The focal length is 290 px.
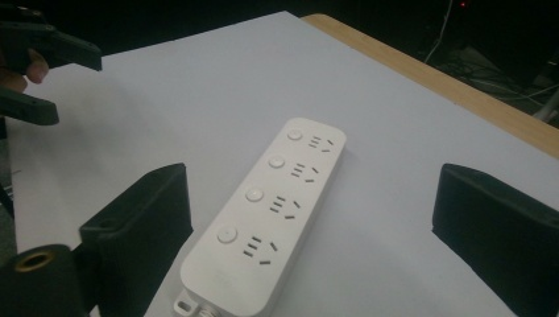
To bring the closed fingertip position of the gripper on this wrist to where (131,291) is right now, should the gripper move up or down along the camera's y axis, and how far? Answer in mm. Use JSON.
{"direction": "down", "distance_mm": 23}

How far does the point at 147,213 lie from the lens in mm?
67

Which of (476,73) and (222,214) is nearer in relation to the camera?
(222,214)

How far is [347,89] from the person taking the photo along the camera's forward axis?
1.366ft

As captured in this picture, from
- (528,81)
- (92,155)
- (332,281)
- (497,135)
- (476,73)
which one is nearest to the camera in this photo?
(332,281)

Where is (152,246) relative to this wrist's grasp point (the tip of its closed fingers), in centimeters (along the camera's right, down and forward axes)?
(-4.0, 1.5, -4.2)

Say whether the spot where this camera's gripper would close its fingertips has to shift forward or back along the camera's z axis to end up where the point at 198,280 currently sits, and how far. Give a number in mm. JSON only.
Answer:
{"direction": "forward", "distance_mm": 84}

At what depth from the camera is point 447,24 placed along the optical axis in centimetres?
192.5

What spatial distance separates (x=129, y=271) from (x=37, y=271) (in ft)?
0.05

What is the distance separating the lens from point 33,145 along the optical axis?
0.32m

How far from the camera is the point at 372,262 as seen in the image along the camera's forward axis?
0.24m

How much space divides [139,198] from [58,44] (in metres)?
0.29

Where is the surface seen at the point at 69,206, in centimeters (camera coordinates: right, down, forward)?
(-19.9, 4.6, 26.9)

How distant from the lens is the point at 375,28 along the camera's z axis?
6.721 feet

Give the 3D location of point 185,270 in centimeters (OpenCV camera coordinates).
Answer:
(-6.6, 7.9, 20.1)

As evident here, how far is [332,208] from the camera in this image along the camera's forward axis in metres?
0.28

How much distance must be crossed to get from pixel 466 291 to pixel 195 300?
20.9 centimetres

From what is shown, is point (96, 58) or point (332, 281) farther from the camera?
point (96, 58)

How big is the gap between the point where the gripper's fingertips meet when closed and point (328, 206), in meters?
0.17

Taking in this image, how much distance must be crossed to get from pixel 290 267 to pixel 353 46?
450 mm

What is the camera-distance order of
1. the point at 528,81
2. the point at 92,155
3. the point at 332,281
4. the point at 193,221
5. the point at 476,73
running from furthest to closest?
the point at 476,73 → the point at 528,81 → the point at 92,155 → the point at 193,221 → the point at 332,281

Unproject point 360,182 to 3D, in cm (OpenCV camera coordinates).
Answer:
(8.5, 2.6, 30.0)

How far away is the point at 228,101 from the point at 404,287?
296 millimetres

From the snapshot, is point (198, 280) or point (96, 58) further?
point (96, 58)

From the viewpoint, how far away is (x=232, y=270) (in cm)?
20.2

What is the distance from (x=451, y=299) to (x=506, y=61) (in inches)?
79.50

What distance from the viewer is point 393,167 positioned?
1.037 feet
